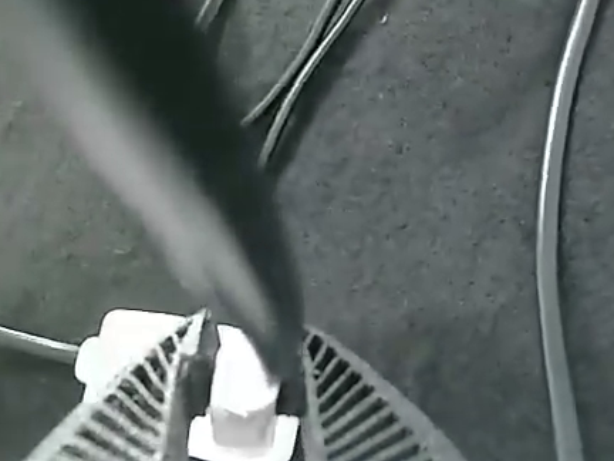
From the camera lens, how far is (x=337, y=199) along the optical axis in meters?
0.16

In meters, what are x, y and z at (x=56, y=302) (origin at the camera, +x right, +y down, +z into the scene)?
(-0.068, 0.019, 0.173)

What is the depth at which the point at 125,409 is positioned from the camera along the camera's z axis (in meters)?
0.10

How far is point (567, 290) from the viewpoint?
14.0 cm

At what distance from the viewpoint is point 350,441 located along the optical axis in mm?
95

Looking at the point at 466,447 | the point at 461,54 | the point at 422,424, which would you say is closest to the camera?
the point at 422,424

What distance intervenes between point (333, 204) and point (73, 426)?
86mm

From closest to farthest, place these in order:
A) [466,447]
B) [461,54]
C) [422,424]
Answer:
1. [422,424]
2. [466,447]
3. [461,54]

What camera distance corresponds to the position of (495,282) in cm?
14.4

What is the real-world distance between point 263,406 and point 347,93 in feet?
0.29

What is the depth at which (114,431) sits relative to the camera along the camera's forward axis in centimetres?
9.5

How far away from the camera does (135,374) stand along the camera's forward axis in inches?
4.37

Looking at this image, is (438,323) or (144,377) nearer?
(144,377)

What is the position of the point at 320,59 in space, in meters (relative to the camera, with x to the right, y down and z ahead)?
(0.004, -0.046, 0.174)

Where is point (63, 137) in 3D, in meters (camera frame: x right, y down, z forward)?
(-0.072, -0.027, 0.190)

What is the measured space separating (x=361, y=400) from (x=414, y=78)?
9.0 centimetres

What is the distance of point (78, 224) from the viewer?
7.06 inches

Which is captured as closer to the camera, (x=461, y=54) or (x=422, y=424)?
(x=422, y=424)

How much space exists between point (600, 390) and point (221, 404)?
7.7cm

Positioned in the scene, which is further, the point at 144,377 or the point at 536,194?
the point at 536,194

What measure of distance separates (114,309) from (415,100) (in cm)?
9.4

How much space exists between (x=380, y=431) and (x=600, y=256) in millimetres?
72

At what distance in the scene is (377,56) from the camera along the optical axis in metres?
0.17
